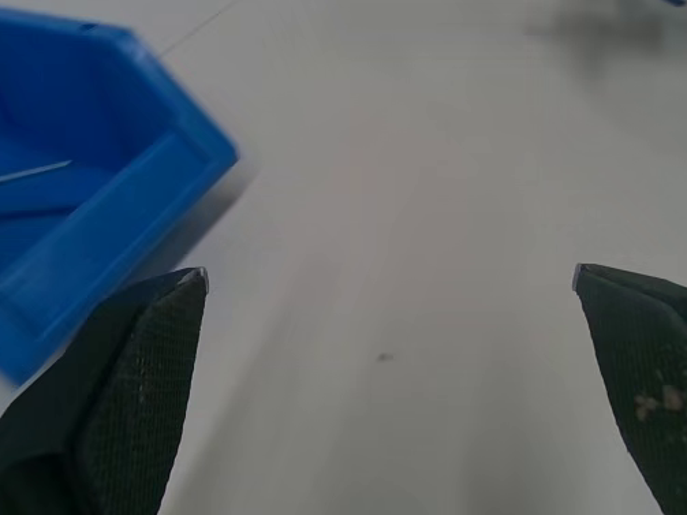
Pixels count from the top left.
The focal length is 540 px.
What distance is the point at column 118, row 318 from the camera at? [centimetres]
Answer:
7.5 cm
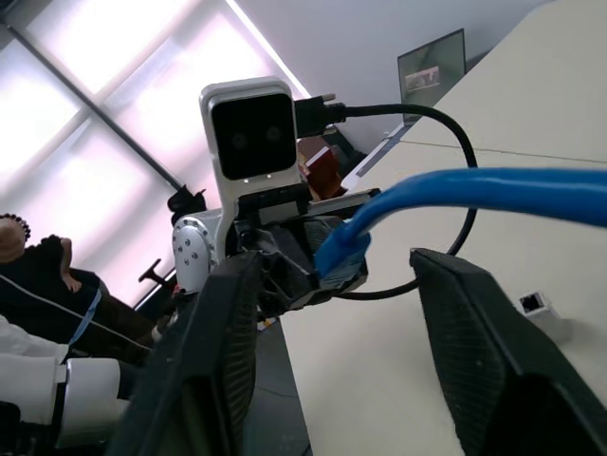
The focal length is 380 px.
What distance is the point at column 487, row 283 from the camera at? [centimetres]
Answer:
7.5 cm
